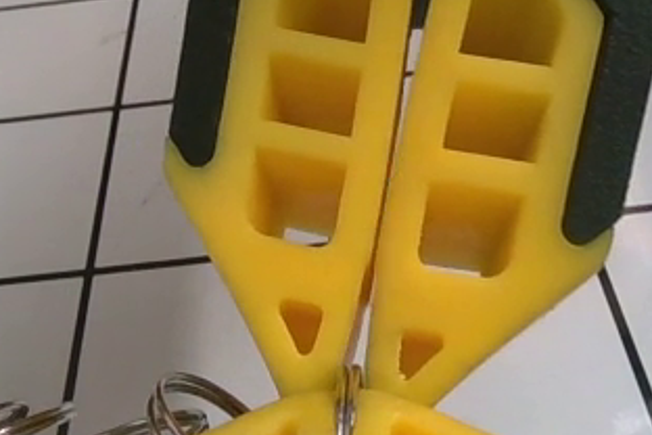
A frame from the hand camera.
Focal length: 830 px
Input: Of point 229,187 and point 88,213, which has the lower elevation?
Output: point 88,213
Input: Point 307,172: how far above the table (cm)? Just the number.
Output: 19.2
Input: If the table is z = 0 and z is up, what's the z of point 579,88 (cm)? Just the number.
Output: 20.0
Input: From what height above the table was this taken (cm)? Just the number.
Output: 26.4
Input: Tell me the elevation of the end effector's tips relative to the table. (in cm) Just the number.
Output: 17.4
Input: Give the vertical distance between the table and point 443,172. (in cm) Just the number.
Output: 19.4
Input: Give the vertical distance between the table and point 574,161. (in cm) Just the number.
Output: 19.4
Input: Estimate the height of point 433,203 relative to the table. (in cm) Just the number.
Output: 19.0
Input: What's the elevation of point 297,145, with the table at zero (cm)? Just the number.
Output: 19.6
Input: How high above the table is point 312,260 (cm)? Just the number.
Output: 18.7
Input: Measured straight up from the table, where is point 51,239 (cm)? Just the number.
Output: 0.0
